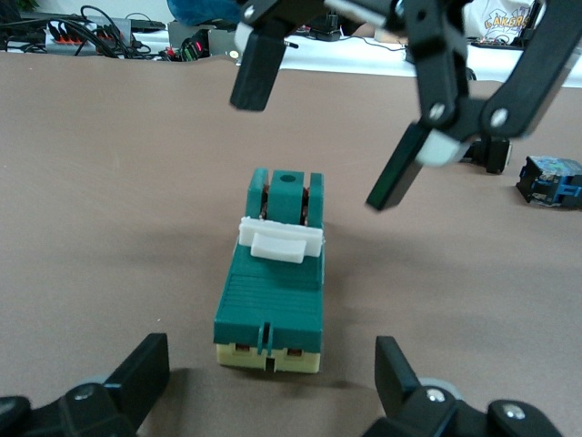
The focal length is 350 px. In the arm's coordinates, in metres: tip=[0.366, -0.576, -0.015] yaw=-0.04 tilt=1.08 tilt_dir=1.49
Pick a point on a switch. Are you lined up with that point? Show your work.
Switch: at (273, 290)
Spot straight below the gripper: (271, 355)
Offset right in the image ~ 0.000 m
Offset up in the image ~ 0.006 m
Image right, in the arm's axes = (cos(yaw), sin(yaw)) = (cos(-0.04), sin(-0.04)) = (0.999, -0.040)
Image up, in the arm's axes = (-sin(yaw), cos(yaw)) = (0.040, 0.999)
Move = offset right * image right + offset up * image up = 0.000 * (0.999, -0.040) + 0.006 * (0.040, 0.999) = (0.000, 0.006) m
New position = tip + move = (0.366, -0.576) + (0.000, 0.006) = (0.366, -0.570) m
Distance to move = sqrt(0.000**2 + 0.006**2) = 0.006 m
Lined up (within 0.02 m)? 0.006 < 0.02, so yes
